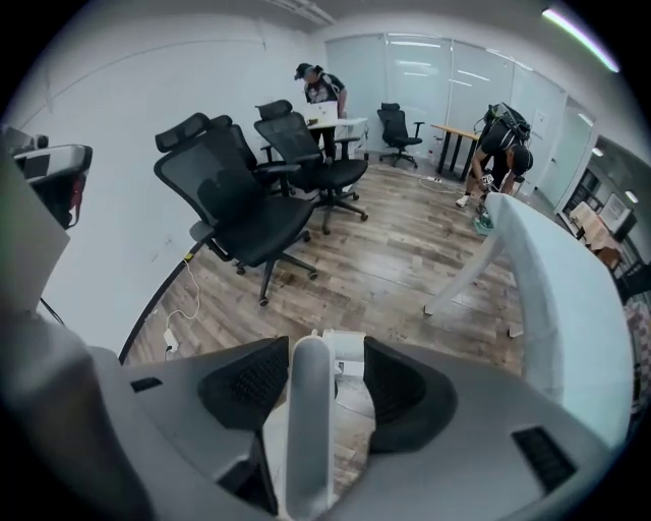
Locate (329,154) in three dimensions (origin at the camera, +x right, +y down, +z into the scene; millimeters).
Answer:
(64, -1565, 1920)

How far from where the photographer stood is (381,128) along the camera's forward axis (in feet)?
7.102

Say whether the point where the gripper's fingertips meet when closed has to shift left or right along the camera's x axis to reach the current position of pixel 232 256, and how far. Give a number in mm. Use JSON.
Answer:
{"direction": "left", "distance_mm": 483}

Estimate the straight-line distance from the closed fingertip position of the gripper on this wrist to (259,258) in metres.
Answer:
0.626

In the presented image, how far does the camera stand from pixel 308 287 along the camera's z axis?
101.8cm

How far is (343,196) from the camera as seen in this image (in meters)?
1.455

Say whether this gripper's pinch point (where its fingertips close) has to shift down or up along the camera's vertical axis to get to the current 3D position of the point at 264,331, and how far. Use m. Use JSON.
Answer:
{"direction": "down", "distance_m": 0.367}

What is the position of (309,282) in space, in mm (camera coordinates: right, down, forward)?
(-102, 130, 1041)

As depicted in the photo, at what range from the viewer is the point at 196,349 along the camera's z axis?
81.2cm

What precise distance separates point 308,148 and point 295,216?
83.7 cm

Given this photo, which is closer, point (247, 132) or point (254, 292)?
point (254, 292)

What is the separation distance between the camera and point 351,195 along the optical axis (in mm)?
1598

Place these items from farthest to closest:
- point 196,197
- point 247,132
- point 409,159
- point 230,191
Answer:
1. point 409,159
2. point 247,132
3. point 230,191
4. point 196,197

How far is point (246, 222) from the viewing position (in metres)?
0.815

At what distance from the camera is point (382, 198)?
152.8cm

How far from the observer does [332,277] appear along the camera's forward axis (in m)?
1.042

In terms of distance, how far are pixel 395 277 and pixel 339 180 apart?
2.458 ft

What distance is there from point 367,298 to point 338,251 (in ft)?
1.403

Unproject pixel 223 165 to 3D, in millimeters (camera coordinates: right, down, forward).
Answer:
(-610, -592, 731)

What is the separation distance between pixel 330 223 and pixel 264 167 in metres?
0.906

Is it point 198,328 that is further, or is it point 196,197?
point 198,328

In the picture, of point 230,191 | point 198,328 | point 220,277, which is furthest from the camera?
point 220,277

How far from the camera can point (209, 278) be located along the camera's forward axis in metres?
1.178

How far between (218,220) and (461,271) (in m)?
1.269

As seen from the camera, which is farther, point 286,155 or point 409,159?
point 409,159

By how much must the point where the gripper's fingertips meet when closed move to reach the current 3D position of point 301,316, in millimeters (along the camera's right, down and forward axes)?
(-134, 274, 798)

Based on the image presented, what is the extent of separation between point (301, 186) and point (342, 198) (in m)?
0.515
